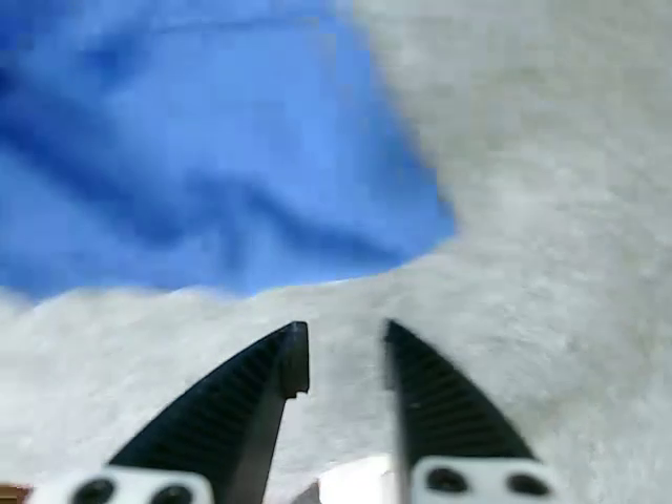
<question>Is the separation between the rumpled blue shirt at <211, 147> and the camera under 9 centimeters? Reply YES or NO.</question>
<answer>NO</answer>
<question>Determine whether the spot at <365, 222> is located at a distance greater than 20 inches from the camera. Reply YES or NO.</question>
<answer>NO</answer>
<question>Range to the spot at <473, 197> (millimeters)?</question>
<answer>181 millimeters from the camera.</answer>
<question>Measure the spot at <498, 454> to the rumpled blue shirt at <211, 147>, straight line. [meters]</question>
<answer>Just about 0.125 meters.</answer>
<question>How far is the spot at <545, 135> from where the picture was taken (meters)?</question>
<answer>Maybe 0.169 meters.</answer>
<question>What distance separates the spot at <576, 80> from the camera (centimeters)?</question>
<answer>I'd say 15.8 centimeters.</answer>
